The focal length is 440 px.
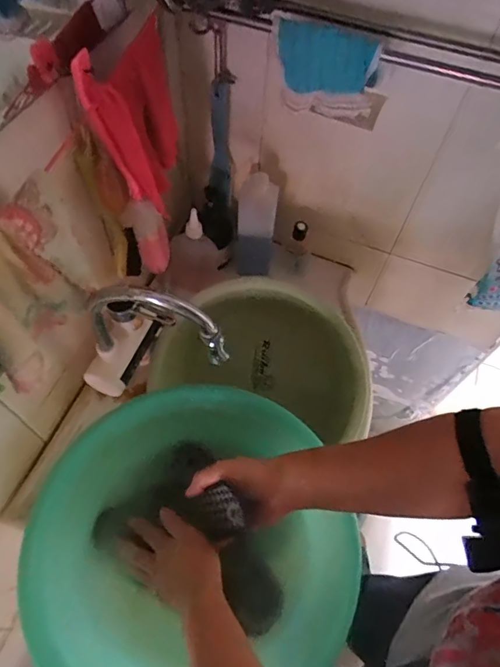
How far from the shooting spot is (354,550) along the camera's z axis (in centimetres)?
47.0

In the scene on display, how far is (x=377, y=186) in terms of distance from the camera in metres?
0.674

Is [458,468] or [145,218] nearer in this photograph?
[458,468]

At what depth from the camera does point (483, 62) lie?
46.0cm

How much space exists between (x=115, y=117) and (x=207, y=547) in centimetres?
46.9

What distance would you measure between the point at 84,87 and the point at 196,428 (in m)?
0.407

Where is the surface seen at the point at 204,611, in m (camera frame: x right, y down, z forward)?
(-0.043, 0.262, 0.419)

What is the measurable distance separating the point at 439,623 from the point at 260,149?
0.673 meters

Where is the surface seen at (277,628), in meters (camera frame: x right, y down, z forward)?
(0.031, 0.327, 0.493)

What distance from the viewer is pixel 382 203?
70.0 cm

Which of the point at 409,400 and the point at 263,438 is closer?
the point at 263,438

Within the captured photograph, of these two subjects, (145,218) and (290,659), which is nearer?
(290,659)

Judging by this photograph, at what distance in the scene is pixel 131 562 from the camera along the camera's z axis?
54.7 centimetres

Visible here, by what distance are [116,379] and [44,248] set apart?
25.2 centimetres

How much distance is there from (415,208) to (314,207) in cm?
16.1

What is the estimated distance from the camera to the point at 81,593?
0.481m

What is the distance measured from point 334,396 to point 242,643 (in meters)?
0.447

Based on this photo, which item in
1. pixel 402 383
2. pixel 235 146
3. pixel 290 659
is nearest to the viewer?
pixel 290 659

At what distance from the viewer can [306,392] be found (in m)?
0.791

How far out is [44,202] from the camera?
39.2 centimetres

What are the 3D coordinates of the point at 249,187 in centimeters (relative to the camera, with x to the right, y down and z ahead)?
(0.0, -22.3, 67.8)

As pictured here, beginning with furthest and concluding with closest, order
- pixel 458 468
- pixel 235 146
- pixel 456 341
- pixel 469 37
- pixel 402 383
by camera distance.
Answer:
pixel 402 383, pixel 456 341, pixel 235 146, pixel 469 37, pixel 458 468

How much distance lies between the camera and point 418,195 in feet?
2.156
